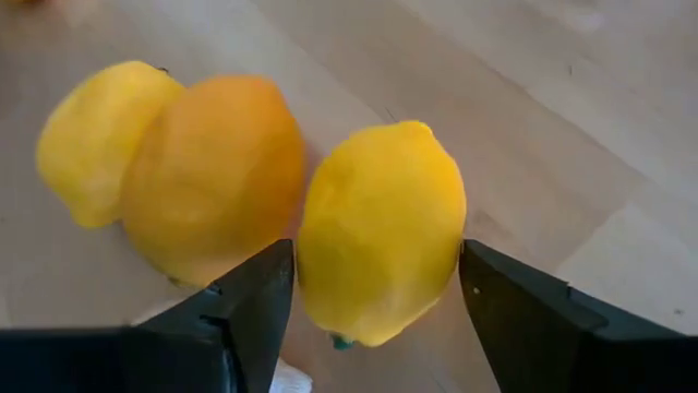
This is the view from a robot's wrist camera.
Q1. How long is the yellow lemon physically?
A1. Best guess, 6.7 centimeters.

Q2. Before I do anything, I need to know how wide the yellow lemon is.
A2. I'd say 4.5 centimeters.

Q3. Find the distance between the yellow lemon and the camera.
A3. Looks like 9.3 centimeters.

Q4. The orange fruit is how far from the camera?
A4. It's 10.5 centimeters away.

